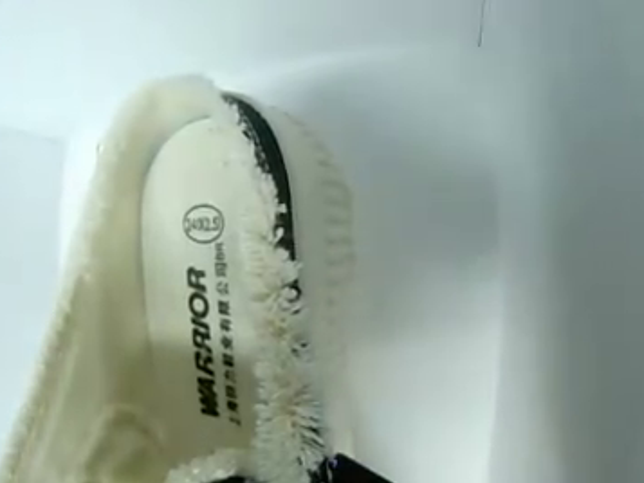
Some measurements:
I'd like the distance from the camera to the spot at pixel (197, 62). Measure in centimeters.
17.9 cm.
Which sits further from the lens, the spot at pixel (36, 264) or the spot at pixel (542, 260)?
The spot at pixel (36, 264).
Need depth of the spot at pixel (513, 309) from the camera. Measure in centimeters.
14.9 cm.
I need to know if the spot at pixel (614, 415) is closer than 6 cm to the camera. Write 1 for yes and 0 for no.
0
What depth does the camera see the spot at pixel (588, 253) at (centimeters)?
14.1 cm.
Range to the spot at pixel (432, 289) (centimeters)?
16.1 cm.
